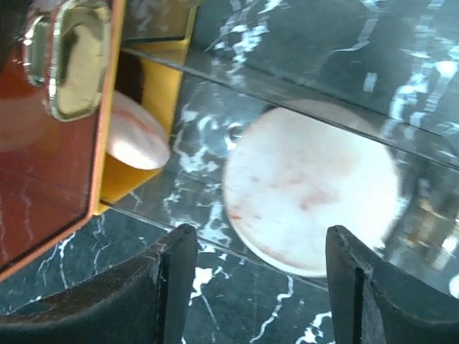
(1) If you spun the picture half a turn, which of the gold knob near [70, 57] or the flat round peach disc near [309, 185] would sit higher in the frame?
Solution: the flat round peach disc
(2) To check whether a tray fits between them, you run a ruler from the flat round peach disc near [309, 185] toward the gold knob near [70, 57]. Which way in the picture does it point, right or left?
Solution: left
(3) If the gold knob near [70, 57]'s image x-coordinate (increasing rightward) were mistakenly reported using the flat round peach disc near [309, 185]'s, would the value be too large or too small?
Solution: too large
